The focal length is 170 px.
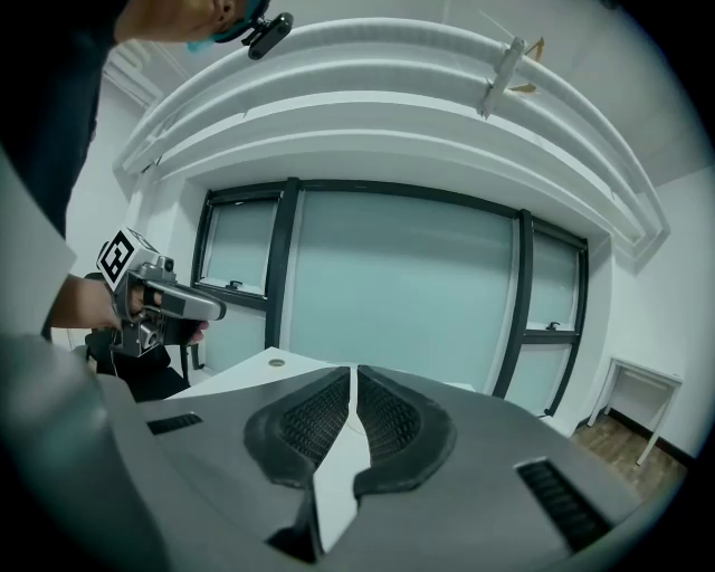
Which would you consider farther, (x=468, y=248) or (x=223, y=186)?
(x=223, y=186)

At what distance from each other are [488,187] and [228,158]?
1.73 metres

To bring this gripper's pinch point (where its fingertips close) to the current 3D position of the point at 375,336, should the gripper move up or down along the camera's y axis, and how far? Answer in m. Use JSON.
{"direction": "down", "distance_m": 0.305}

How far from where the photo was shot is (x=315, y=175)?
3.373ft

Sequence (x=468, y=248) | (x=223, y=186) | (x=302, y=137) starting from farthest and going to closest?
(x=223, y=186), (x=468, y=248), (x=302, y=137)

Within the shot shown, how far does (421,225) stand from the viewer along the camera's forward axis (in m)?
1.06

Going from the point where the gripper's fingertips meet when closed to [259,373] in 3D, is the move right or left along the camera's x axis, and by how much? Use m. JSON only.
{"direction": "left", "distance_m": 0.343}

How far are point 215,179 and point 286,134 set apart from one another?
738mm

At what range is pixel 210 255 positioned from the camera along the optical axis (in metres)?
1.25

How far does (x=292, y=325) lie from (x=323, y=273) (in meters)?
0.45

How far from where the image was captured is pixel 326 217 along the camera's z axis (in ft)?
3.71

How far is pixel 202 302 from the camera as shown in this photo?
0.542 ft

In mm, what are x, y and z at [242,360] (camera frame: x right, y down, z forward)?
(-971, 661, 1214)

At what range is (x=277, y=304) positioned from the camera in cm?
108.5

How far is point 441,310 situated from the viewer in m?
1.04

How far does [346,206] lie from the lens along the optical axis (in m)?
1.12

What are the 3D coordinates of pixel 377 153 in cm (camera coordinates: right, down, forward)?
(10.7, -67.3, 74.8)

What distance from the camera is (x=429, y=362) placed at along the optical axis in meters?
1.05

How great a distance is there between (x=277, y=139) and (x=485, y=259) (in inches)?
62.48

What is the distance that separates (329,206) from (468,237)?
1.00m

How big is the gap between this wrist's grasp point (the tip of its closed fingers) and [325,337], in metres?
1.10

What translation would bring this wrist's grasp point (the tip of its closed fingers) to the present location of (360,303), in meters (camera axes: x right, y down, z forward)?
(0.032, 0.080, 0.998)

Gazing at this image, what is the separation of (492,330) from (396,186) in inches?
47.52

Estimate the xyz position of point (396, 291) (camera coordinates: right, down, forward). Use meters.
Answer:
(0.256, 0.051, 1.077)

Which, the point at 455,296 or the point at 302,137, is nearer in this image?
the point at 302,137

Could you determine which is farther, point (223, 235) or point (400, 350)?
point (223, 235)

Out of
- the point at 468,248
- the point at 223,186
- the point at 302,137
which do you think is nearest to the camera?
the point at 302,137
